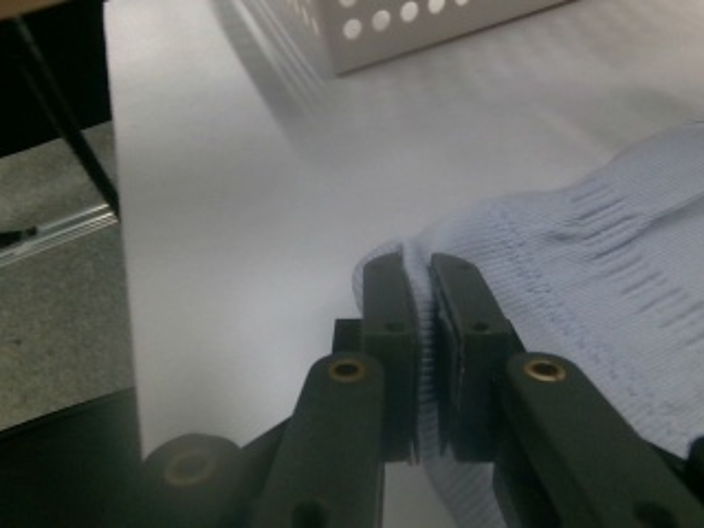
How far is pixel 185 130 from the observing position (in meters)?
0.237

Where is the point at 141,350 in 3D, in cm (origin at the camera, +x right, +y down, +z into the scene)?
(-7.0, 2.9, 16.3)

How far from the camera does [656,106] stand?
0.650 ft

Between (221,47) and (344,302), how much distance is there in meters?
0.202

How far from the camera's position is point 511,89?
220mm

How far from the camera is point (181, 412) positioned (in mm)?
147

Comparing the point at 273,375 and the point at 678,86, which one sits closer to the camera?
the point at 273,375

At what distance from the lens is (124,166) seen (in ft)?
0.743

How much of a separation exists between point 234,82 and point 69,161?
5.224ft

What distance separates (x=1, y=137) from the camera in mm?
1441

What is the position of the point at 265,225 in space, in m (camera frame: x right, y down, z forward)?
(-0.034, -0.015, 0.189)

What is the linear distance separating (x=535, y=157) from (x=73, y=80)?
1.521 meters

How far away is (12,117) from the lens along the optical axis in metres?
1.394

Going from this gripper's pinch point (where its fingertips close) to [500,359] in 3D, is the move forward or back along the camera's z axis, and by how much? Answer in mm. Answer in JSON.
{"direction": "back", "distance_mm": 37}

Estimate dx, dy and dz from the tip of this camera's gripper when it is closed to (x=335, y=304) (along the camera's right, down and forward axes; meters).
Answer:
(-0.019, 0.007, 0.049)

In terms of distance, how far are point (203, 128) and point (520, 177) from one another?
0.151 meters

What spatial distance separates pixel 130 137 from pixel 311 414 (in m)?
0.222

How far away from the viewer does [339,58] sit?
238 millimetres

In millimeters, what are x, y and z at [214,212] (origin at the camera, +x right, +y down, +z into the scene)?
(-56, -21, 198)

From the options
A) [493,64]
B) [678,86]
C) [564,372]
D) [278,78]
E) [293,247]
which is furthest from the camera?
[278,78]

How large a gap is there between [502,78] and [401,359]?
0.192 metres

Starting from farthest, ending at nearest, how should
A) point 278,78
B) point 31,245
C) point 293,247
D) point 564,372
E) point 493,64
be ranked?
point 31,245 > point 278,78 > point 493,64 > point 293,247 > point 564,372

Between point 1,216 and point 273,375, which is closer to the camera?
point 273,375

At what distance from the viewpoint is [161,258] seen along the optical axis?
18.7 cm

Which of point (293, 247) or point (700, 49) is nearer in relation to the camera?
point (293, 247)

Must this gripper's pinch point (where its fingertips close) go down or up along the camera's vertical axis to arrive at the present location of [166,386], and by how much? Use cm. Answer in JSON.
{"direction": "down", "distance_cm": 3.2}

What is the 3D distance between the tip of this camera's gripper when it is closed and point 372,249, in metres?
0.063
